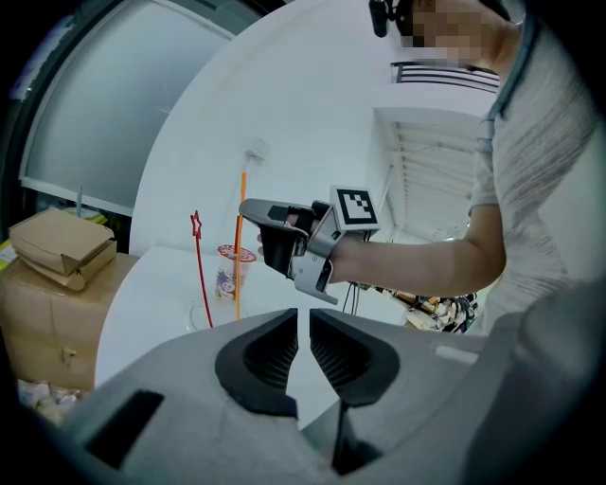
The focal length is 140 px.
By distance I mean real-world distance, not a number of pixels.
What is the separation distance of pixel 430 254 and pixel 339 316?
0.540ft

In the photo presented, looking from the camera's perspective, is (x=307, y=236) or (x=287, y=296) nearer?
(x=307, y=236)

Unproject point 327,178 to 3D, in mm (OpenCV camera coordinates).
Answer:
(170, -438, 963)

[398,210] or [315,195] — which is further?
[398,210]

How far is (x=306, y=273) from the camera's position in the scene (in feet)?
0.556

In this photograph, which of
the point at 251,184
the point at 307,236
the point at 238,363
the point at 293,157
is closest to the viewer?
the point at 238,363

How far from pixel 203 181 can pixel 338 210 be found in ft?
1.783

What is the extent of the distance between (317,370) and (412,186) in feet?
11.384

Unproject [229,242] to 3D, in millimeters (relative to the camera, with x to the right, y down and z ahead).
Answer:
(-344, 10, 625)

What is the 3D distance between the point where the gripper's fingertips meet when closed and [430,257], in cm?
17.1

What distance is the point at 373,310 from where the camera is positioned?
0.599 m

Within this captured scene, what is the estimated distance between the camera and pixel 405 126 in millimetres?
1294

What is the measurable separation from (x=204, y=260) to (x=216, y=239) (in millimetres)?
129

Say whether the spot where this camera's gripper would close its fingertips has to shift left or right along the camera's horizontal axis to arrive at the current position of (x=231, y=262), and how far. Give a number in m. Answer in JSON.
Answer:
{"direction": "left", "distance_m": 0.155}

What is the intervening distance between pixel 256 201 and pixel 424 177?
308.2cm

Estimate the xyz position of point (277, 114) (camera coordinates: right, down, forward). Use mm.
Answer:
(-120, -595, 540)

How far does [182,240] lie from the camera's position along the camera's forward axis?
465 millimetres

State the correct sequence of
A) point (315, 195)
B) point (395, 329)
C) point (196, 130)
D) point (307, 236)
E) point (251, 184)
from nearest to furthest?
1. point (395, 329)
2. point (307, 236)
3. point (196, 130)
4. point (251, 184)
5. point (315, 195)

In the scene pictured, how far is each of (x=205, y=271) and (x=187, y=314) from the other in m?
0.211

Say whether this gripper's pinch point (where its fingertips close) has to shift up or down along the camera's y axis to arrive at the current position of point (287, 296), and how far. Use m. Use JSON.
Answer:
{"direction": "down", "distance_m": 0.147}

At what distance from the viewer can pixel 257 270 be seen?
59.2 cm

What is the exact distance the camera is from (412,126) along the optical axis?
1.229 metres

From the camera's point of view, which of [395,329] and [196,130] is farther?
[196,130]

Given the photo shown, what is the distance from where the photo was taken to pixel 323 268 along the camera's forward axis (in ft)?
0.582

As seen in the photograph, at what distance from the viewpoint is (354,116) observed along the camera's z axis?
3.008 ft

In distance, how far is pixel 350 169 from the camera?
114.2 cm

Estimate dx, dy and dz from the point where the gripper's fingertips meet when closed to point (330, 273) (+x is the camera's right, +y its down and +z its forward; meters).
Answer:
(0.027, -0.011, 0.067)
